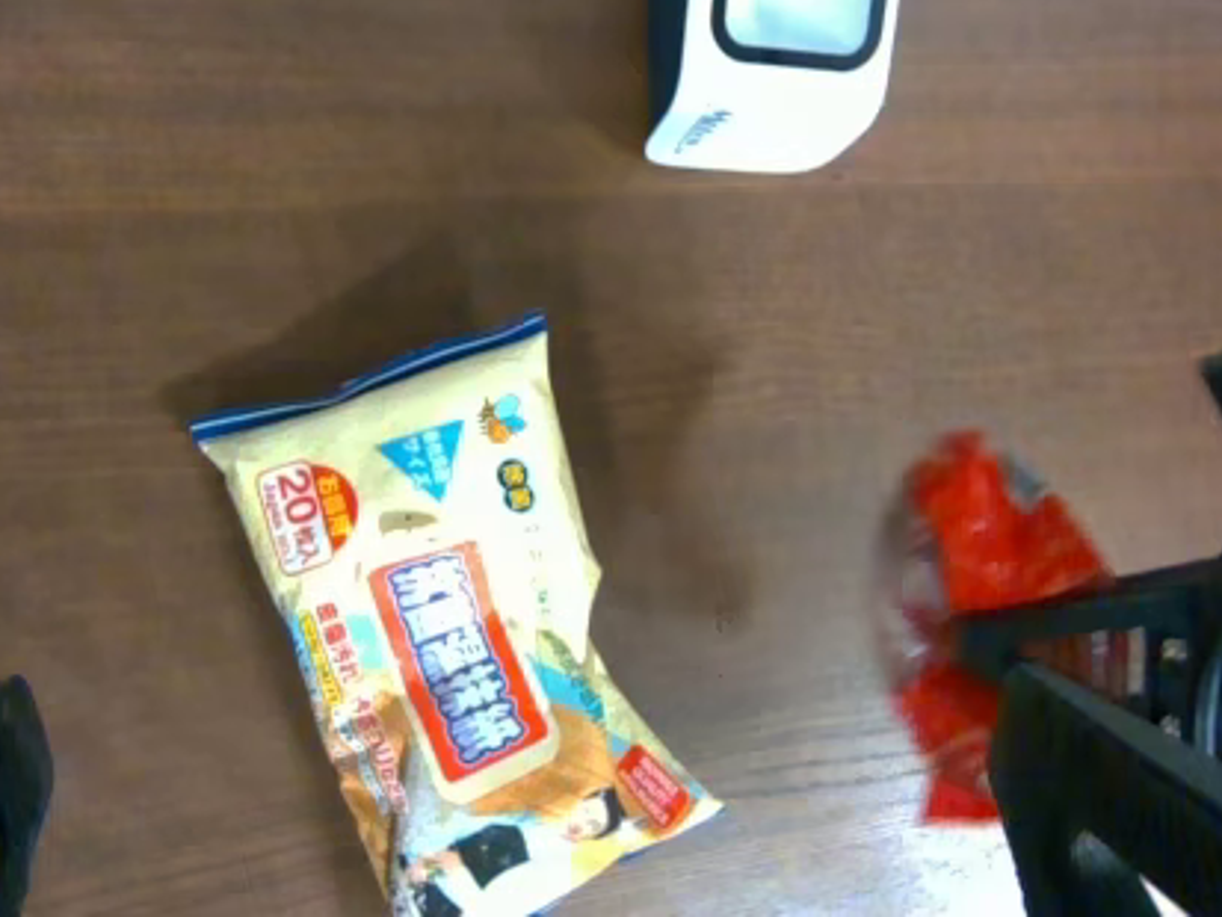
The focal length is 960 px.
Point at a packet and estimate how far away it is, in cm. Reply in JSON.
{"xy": [400, 489], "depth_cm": 35.4}
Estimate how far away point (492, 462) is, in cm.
35.6
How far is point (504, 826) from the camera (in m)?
0.338
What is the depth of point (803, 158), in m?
0.426
